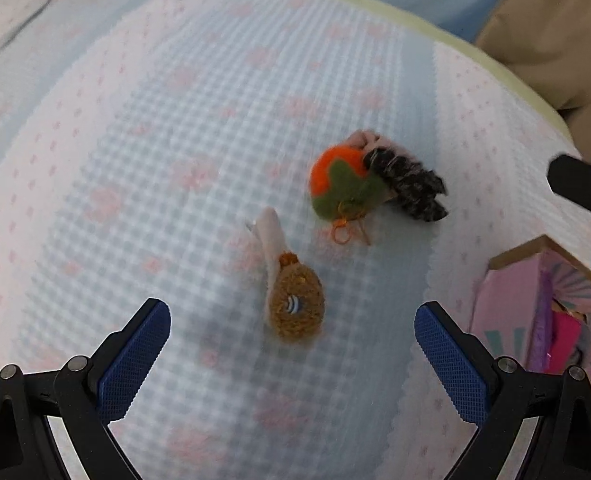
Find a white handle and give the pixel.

(272, 234)

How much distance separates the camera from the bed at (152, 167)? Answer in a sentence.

The estimated depth of the bed at (152, 167) from the camera is 27.1 centimetres.

